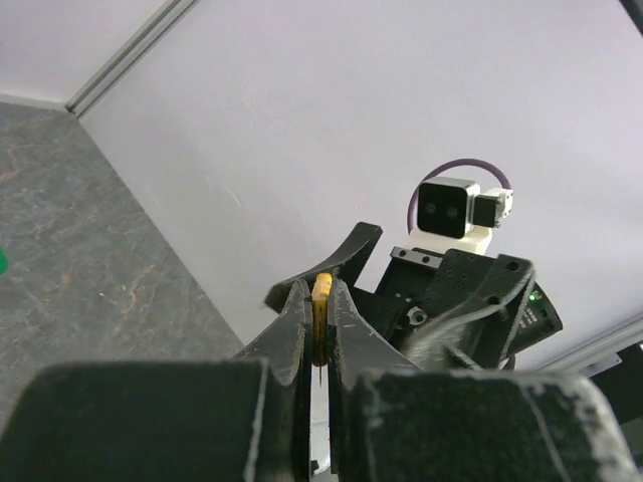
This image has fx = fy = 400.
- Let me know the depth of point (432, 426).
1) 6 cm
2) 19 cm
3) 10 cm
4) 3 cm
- 4
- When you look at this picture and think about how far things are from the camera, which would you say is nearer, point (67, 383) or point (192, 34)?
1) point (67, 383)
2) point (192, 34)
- 1
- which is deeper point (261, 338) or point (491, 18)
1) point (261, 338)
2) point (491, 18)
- 2
